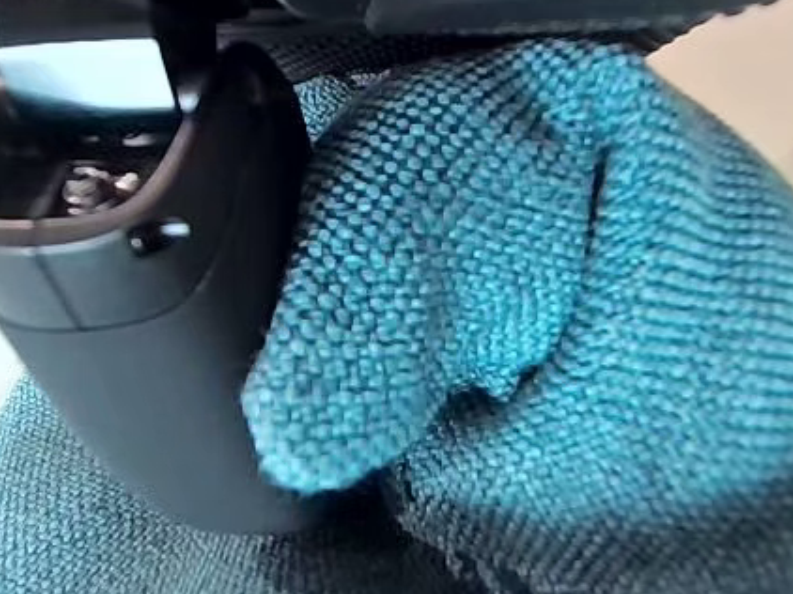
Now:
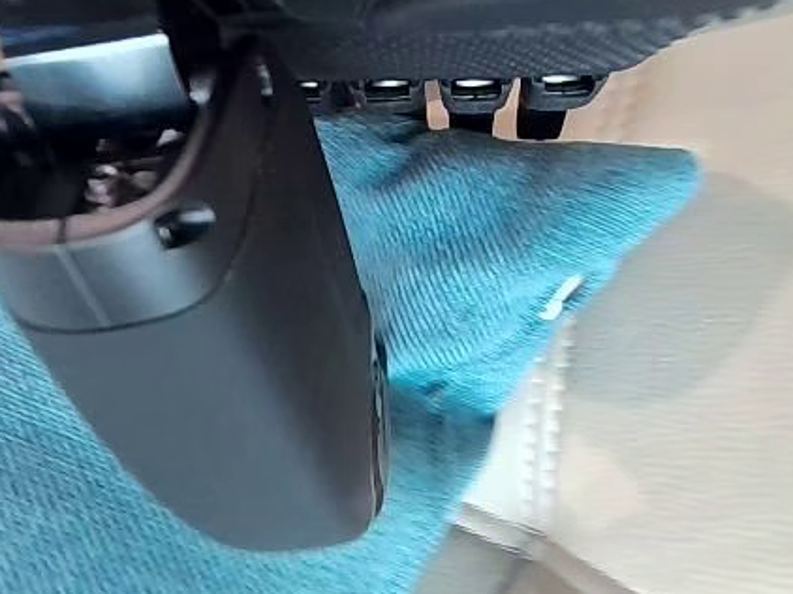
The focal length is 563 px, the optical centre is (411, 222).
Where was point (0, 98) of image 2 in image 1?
on the gripper
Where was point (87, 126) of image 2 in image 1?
on the gripper
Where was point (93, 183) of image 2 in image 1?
on the gripper
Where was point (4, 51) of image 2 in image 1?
on the gripper
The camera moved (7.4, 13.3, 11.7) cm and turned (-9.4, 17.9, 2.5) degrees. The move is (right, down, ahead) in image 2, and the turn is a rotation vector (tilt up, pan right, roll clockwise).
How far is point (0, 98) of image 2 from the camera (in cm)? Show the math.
Same point in image 1: it moves with the camera, so can't triangulate
Depth ≈ 5.3 cm
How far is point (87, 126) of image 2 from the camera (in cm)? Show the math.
Same point in image 1: it moves with the camera, so can't triangulate
Depth ≈ 5.4 cm
